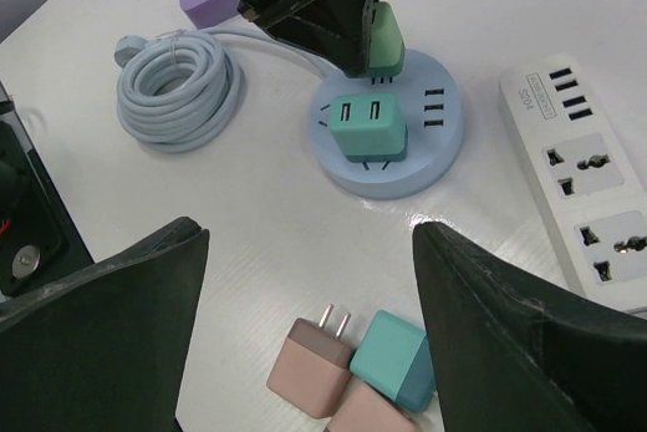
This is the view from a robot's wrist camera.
If the image were rotated by 180 degrees, would the pale green cube-shaped plastic plug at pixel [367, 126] lie to the right or left of the white power strip?
Answer:
right
Which direction, left or right, should a viewer glance to move from the pale green cube-shaped plastic plug over to the white power strip in this picture?
Answer:
right
If you crop this photo a little at a time from the bottom edge, which of the white power strip or the pale green cube-shaped plastic plug gets cut off first?
Answer:
the white power strip
